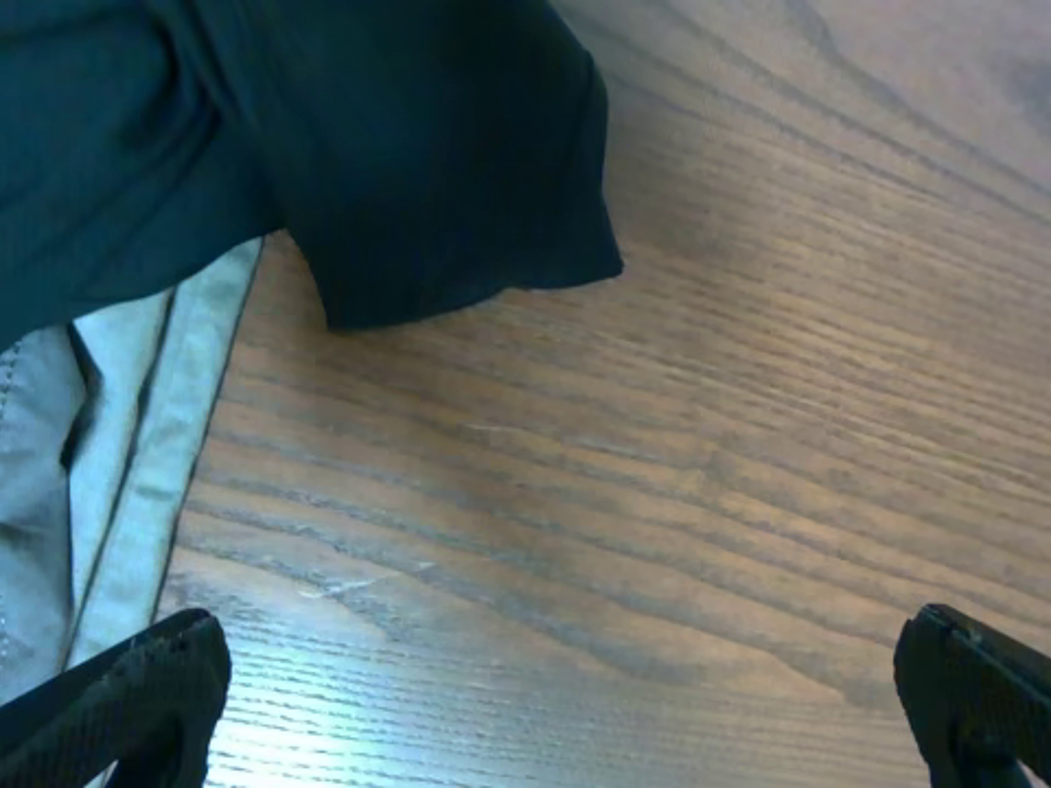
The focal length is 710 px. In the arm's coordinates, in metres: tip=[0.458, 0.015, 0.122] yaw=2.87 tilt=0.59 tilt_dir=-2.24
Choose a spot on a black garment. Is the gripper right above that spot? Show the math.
Black garment: pixel (101, 134)
Where the gripper would land: (457, 537)
Gap right in the picture ≈ -0.092 m
Gap up in the picture ≈ 0.102 m
Picture right, in the arm's axes = (cos(yaw), sin(yaw)) = (cos(2.87), sin(2.87)) = (-0.963, 0.268)
Picture up, in the arm's axes = (-sin(yaw), cos(yaw)) = (-0.268, -0.963)
Move = gap right * picture right + gap up * picture up = -0.092 * (-0.963, 0.268) + 0.102 * (-0.268, -0.963) = (0.061, -0.123) m
Goal = tip + move = (0.458, 0.015) + (0.061, -0.123) = (0.519, -0.108) m
Distance to move = sqrt(0.061^2 + (-0.123)^2) = 0.137 m
Lined up (within 0.02 m)? 0.137 >= 0.02, so no
